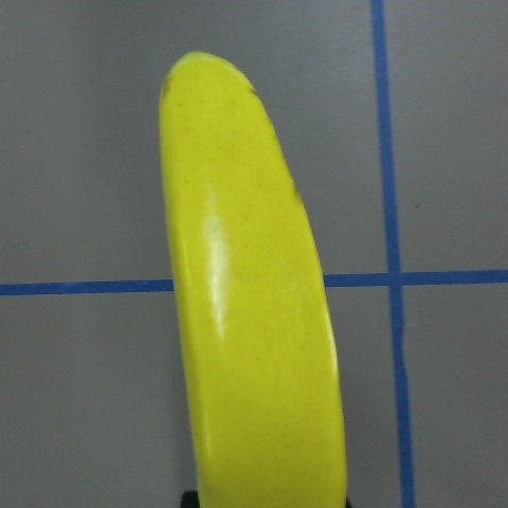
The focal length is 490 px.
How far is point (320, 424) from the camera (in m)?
0.120
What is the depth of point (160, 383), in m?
0.408
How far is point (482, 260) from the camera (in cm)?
37.5
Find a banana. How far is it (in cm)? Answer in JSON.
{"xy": [257, 338], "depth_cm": 11.9}
